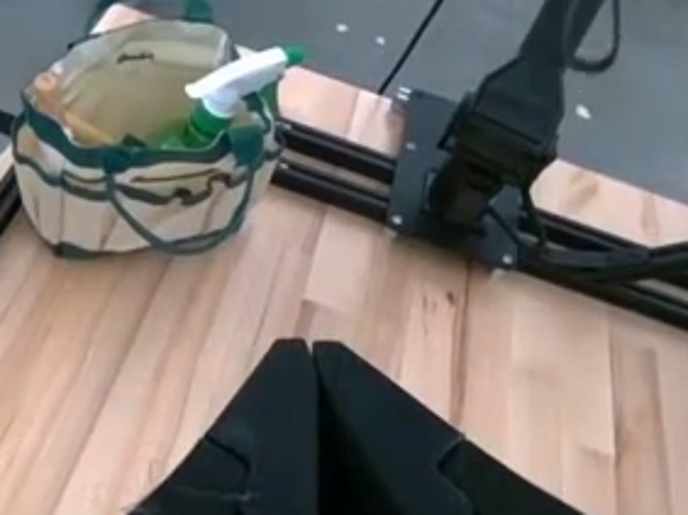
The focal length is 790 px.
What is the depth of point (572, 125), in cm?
239.6
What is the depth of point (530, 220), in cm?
74.9
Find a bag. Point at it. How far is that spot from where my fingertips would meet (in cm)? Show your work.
Where the fingertips would meet: pixel (314, 384), depth ≈ 11.0 cm
Bag: pixel (123, 194), depth ≈ 55.9 cm
Ahead = object depth − fingertip depth = 55.9 − 11.0 = 44.9 cm
Right of the fingertips ≈ -9.3 cm
Down from the fingertips ≈ -5.6 cm
Distance = √(ahead² + right² + down²) = √(44.9² + (-9.3)² + (-5.6)²) = 46.2 cm
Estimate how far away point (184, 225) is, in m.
0.620
